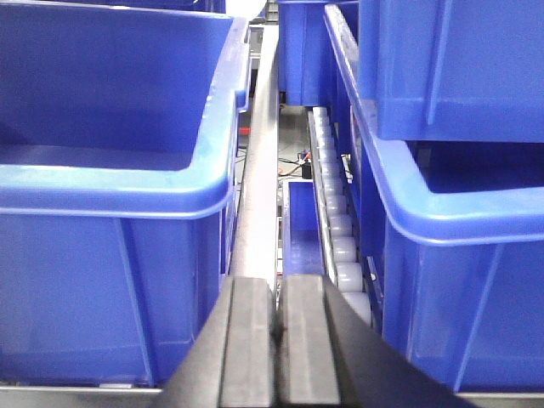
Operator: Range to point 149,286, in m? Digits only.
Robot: 0.226
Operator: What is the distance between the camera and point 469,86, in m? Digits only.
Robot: 0.263
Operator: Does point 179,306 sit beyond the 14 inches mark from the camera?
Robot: nope
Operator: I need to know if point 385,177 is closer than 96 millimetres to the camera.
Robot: nope
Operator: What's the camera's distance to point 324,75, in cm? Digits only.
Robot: 64.0
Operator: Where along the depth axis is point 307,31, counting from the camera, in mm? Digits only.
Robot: 600
